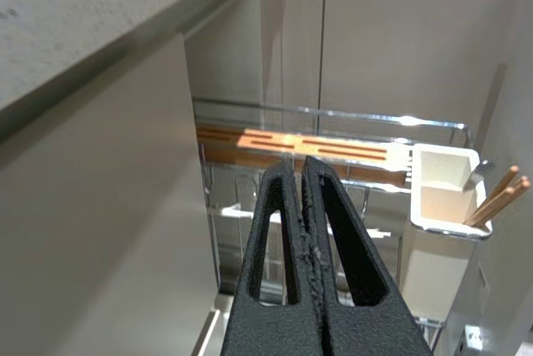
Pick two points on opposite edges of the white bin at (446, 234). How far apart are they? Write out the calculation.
Real span: about 22.0 cm
Endpoints: (438, 320), (456, 147)
Apparent span = sqrt((456 - 438)^2 + (320 - 147)^2) = 174 px
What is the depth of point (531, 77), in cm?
50.1
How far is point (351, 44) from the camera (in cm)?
68.0
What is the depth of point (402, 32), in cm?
65.1
